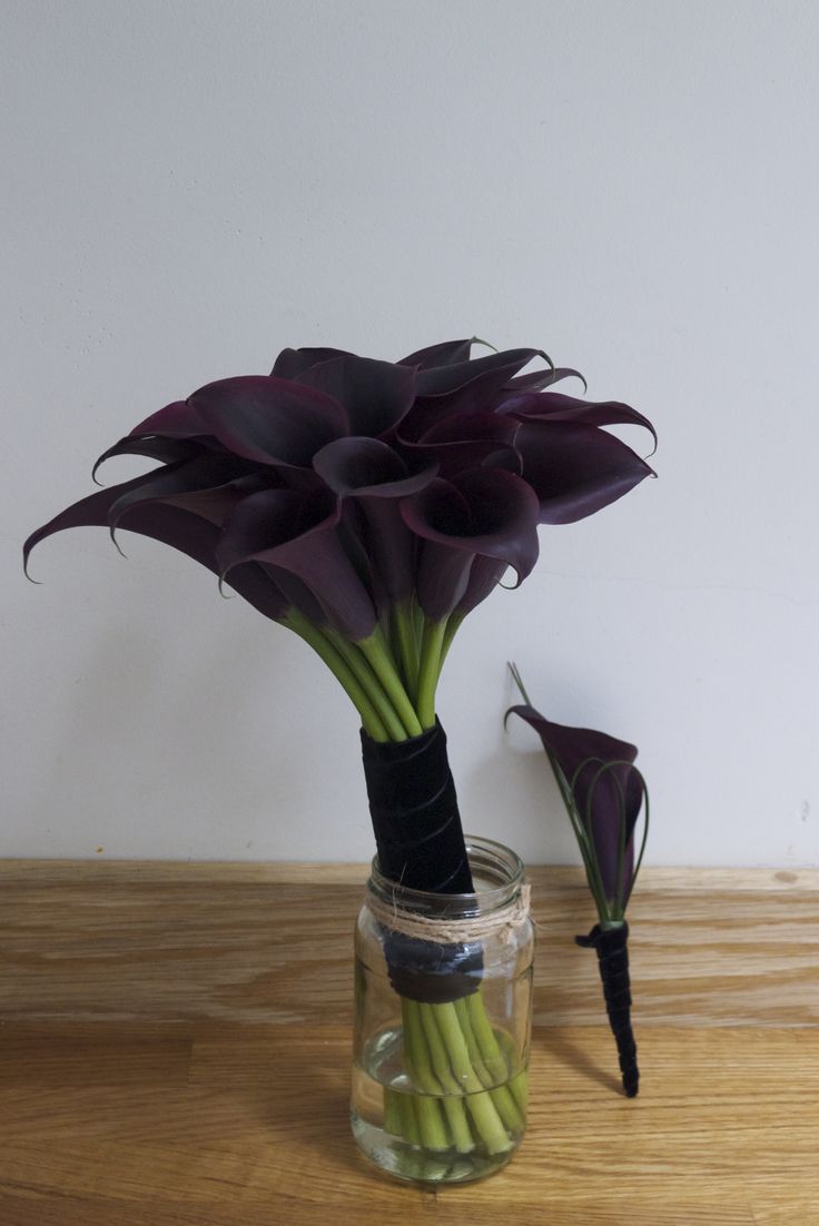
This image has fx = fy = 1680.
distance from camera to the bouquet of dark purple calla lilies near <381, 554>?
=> The bouquet of dark purple calla lilies near <381, 554> has a depth from the camera of 0.649 meters.
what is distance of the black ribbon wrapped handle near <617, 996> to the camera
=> Along the camera's viewing axis, the black ribbon wrapped handle near <617, 996> is 0.784 meters out.
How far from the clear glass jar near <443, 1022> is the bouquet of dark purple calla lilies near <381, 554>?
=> Going straight from the bouquet of dark purple calla lilies near <381, 554> to the clear glass jar near <443, 1022> covers 0.197 meters.
